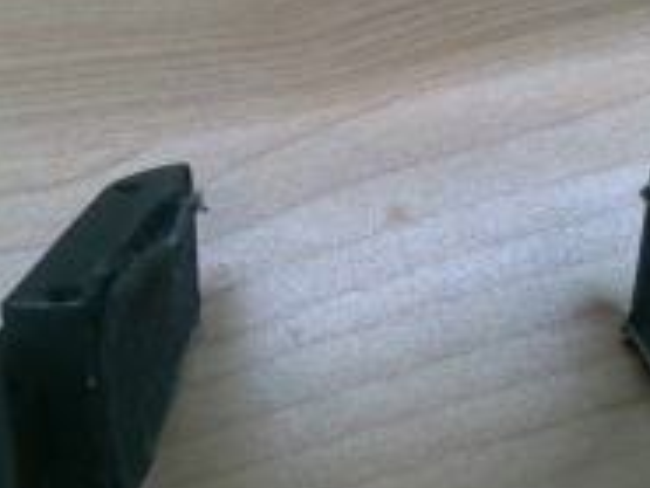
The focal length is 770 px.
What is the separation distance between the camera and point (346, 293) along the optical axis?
11.2cm

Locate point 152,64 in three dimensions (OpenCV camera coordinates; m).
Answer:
(-0.030, -0.031, 0.130)

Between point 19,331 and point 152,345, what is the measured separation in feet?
0.053

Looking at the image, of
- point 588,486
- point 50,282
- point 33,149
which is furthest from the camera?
point 33,149

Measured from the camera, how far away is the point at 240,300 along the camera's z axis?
0.112 meters

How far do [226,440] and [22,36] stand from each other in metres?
0.080

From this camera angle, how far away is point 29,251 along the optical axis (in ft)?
0.380

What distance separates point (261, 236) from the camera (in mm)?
116

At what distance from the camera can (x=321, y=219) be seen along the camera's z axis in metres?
0.117

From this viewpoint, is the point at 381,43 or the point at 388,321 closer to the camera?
the point at 388,321

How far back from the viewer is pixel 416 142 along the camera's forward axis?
0.122m

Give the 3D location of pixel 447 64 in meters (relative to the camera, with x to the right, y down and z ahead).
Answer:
(0.021, -0.031, 0.128)

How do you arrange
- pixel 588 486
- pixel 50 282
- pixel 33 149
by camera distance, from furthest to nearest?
pixel 33 149 → pixel 588 486 → pixel 50 282

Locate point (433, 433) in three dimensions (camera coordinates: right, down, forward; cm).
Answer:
(1.4, 2.5, 10.3)

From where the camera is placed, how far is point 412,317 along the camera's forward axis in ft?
0.361

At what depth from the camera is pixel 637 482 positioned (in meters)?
0.100

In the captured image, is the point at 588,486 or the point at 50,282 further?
the point at 588,486

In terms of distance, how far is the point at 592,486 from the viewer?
0.100 m

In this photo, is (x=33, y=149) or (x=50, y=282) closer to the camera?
(x=50, y=282)

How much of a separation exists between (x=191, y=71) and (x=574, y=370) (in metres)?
0.077

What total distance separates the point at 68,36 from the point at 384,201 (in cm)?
6.4
